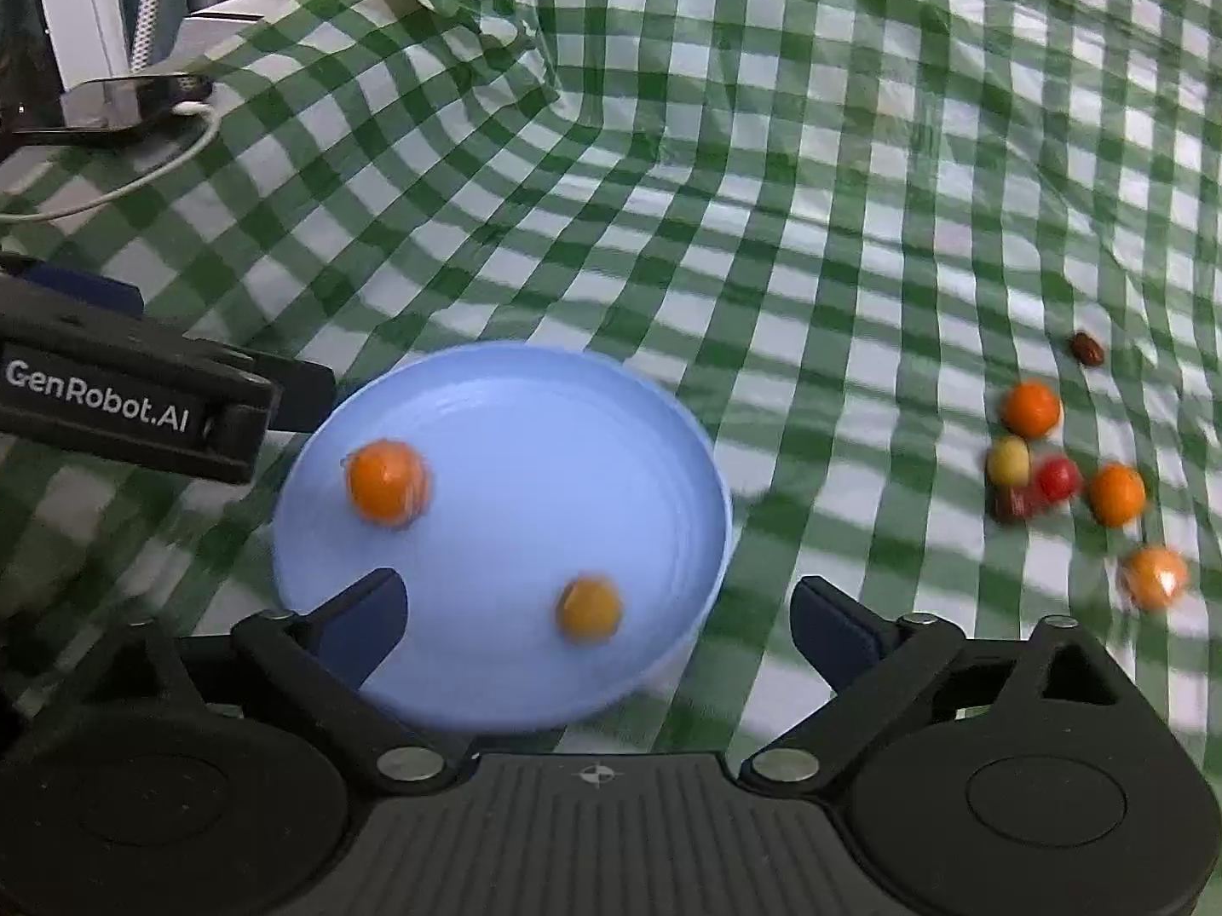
Compute the depth of the dark phone in camera coordinates. No need to be exact. Answer: 263 millimetres.
Do you know how wide the yellow-orange fruit is? No need to be exact. Answer: 27 millimetres.
Report the depth value at the yellow-orange fruit. No need to be exact. Answer: 238 millimetres.
